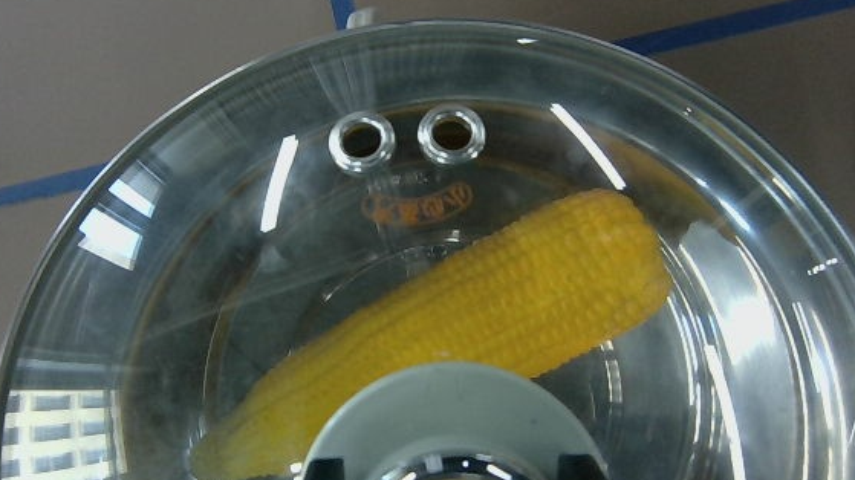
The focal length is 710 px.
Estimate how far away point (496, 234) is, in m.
0.245
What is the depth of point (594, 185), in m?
0.227
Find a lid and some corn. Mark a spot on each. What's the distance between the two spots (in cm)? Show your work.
Lid: at (323, 173), depth ≈ 23.6 cm
Corn: at (571, 275), depth ≈ 22.6 cm
Gap in the image plane ≈ 8.7 cm
Depth gap = 23.6 - 22.6 = 1.0 cm
Distance = sqrt(gap in the image plane^2 + depth gap^2) = sqrt(8.7^2 + 1.0^2) = 8.8 cm
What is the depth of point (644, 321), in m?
0.259
